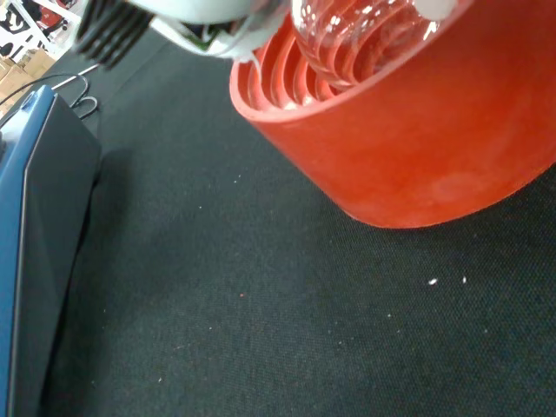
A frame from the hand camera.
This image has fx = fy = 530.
hey which is further back, the spot at pixel x=173, y=140 or the spot at pixel x=278, y=118 Answer: The spot at pixel x=173, y=140, it's more distant.
hey which is further back, the spot at pixel x=152, y=387 or the spot at pixel x=435, y=129 Answer: The spot at pixel x=152, y=387, it's more distant.
What's the distance between the spot at pixel x=435, y=129 and the spot at pixel x=152, y=387 (millimeters)? A rough figure will do. Answer: It comes to 129 millimetres.
Judge whether the spot at pixel x=46, y=208 lies more than 160 millimetres away from the camera. Answer: yes
How much is the distance from the spot at pixel x=46, y=208 to the spot at pixel x=173, y=140 (millimeters)? A rough figure will do. Answer: roughly 76 millimetres
How far away does the spot at pixel x=63, y=190 sit from the point where this was shot (millimeters)? A rough figure will do. Answer: 302 millimetres from the camera.
How much distance separates the camera from the spot at pixel x=213, y=129 (millimeters)? A rough figure will do. Answer: 275 millimetres from the camera.
